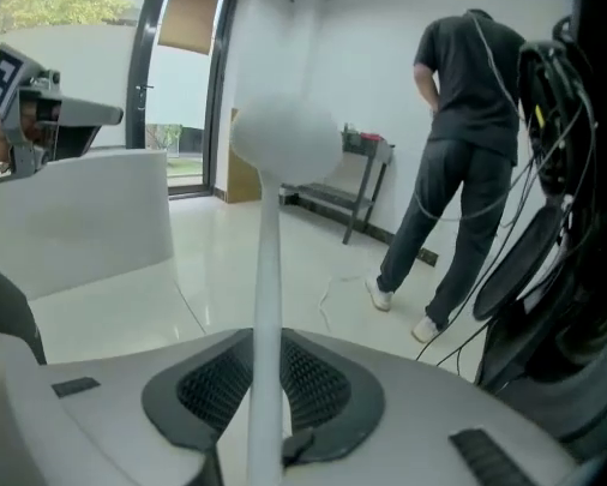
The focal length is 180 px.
- the spot at pixel [163, 125] distance to camera: 1.3 meters
- 3D dist the spot at pixel [157, 89] to the spot at pixel [354, 216]: 2.1 meters
- the spot at pixel [342, 267] distance to camera: 1.2 meters
